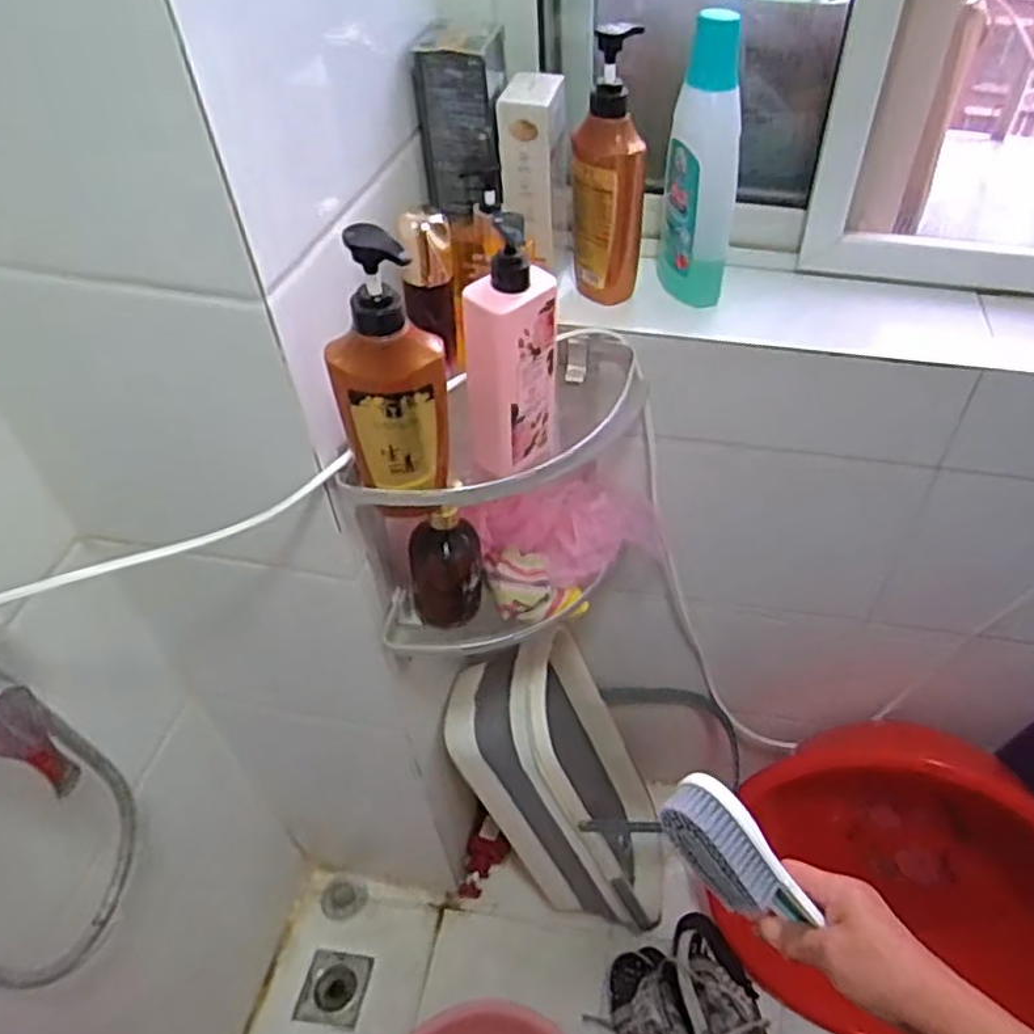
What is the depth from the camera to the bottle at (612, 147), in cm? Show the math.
Opposite edges: (608, 24), (608, 305)
Physical size across the line of sight ≈ 27.2 cm
Apparent size = 305 - 24 = 281 px
Focal length ≈ 780 px
Distance = focal length × physical size / apparent size = 780 × 27.2 / 281 = 75.5 cm
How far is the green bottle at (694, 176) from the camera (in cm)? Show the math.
Opposite edges: (715, 8), (690, 306)
Physical size across the line of sight ≈ 30.0 cm
Apparent size = √((715 - 690)² + (306 - 8)²) = 299 px
Distance = focal length × physical size / apparent size = 780 × 30.0 / 299 = 78.3 cm
